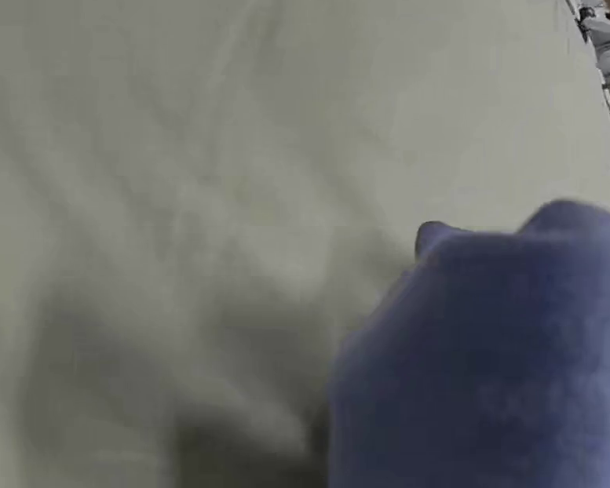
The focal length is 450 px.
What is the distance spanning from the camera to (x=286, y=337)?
110 millimetres

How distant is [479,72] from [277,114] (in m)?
0.178

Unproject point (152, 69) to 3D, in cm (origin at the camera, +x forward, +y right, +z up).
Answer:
(10.0, -3.8, 4.0)

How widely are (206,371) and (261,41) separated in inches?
3.56

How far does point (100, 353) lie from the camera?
3.14 inches

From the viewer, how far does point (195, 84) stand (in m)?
0.108

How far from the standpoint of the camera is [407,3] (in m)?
0.199

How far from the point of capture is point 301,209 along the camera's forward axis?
0.124 meters

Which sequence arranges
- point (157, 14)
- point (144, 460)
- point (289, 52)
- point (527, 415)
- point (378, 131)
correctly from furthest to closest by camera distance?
point (378, 131) → point (289, 52) → point (157, 14) → point (144, 460) → point (527, 415)

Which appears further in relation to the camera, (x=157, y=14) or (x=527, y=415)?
(x=157, y=14)

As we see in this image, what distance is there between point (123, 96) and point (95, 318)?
4.6 centimetres

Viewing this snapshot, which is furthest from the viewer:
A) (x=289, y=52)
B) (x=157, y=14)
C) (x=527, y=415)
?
(x=289, y=52)

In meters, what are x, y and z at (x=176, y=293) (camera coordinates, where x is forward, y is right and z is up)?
(0.094, -0.027, -0.010)

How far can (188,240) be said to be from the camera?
0.325 ft

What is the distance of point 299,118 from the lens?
0.131 m

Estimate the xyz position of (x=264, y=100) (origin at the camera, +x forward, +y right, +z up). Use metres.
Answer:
(0.123, -0.013, 0.039)

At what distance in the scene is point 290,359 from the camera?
10.8 centimetres

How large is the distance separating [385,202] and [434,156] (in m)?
0.047

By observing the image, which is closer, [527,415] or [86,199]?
[527,415]

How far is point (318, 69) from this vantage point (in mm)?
142

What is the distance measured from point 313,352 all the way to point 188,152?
57 mm

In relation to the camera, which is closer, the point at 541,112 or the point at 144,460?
the point at 144,460
